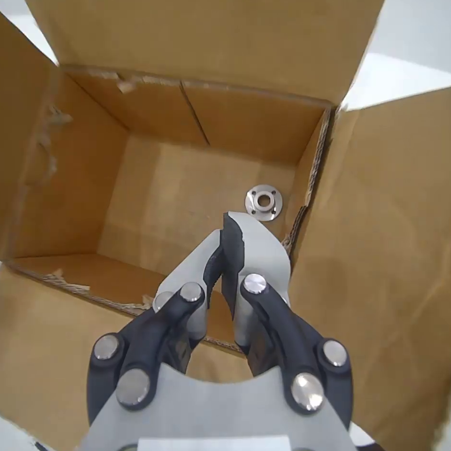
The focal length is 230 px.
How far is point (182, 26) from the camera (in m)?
0.162
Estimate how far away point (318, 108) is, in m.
0.197
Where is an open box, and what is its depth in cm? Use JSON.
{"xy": [215, 36], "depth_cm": 16.2}
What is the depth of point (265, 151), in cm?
32.7
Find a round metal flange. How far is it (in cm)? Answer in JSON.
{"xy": [263, 203], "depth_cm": 35.3}
